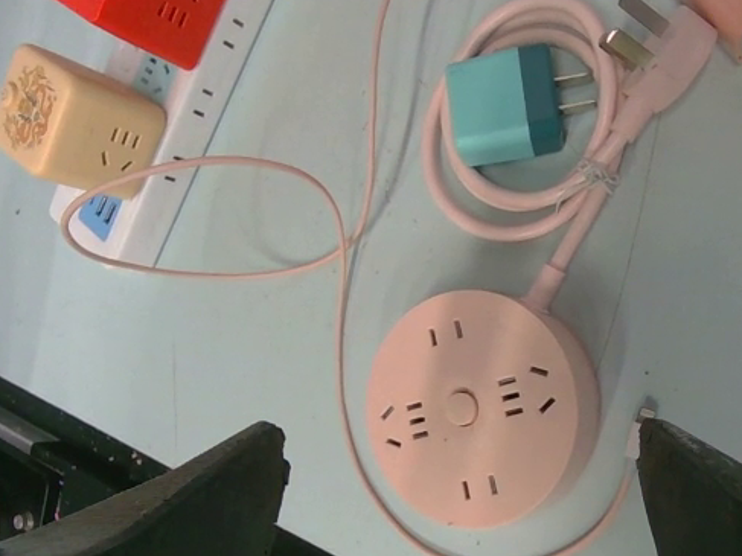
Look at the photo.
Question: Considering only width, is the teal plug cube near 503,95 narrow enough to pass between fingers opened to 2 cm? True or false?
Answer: false

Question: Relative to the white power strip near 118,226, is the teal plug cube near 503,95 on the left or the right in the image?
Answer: right

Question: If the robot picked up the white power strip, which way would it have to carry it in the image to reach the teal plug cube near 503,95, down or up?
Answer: up

